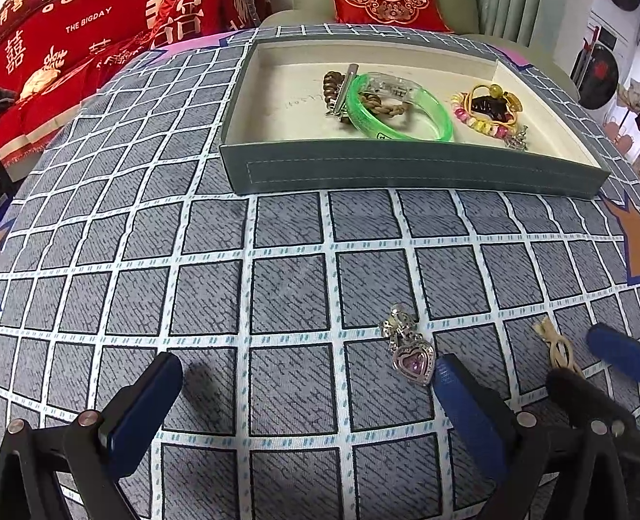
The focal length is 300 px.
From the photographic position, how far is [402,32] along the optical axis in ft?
1.24

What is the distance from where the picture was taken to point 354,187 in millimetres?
164

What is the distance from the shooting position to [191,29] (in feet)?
2.00

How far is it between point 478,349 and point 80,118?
42.7 cm

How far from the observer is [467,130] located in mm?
202

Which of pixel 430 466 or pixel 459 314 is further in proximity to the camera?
pixel 459 314

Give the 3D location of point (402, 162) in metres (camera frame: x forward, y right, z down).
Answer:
(0.149, 0.044, -0.052)

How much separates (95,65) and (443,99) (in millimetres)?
1129

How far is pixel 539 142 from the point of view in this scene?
0.21 m

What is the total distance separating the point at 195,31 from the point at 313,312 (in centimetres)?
91.8

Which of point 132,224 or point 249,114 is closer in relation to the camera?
point 132,224

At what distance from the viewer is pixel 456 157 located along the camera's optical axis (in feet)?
0.48

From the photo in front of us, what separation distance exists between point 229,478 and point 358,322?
8.4cm

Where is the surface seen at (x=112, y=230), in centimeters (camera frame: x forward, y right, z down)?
(15.2, -12.8, -1.9)

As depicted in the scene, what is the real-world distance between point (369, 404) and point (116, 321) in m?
0.12

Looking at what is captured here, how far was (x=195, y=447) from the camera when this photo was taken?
94mm

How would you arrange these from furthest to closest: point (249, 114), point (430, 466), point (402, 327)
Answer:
1. point (249, 114)
2. point (402, 327)
3. point (430, 466)

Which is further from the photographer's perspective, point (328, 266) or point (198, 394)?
point (328, 266)

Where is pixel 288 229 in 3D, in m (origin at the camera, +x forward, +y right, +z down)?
(0.149, -0.016, -0.015)

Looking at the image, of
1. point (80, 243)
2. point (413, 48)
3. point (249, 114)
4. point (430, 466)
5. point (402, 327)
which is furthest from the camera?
point (413, 48)

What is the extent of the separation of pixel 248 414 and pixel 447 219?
0.14 meters

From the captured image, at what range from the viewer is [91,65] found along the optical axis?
65.8 centimetres

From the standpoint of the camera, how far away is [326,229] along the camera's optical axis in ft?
0.49
